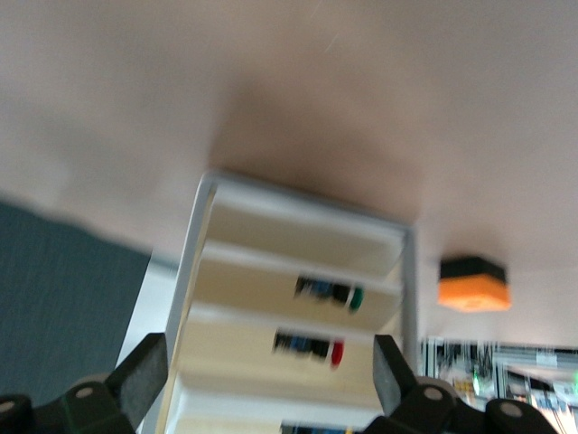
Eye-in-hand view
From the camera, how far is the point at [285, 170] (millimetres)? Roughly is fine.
about 384 millimetres
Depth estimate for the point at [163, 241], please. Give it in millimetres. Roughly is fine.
about 718 millimetres
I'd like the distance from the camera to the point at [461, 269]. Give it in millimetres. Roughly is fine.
about 542 millimetres
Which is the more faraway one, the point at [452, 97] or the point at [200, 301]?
the point at [200, 301]
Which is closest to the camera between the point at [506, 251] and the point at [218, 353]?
the point at [218, 353]
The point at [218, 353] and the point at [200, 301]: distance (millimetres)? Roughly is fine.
about 64 millimetres
